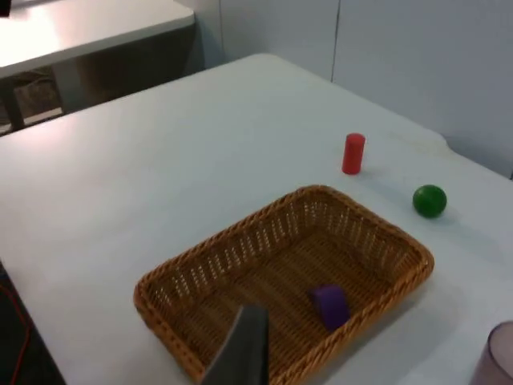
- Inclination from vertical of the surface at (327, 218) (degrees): 16
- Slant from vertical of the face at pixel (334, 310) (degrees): 43
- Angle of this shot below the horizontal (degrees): 38
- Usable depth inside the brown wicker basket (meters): 0.057
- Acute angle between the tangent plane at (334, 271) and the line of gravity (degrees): 89
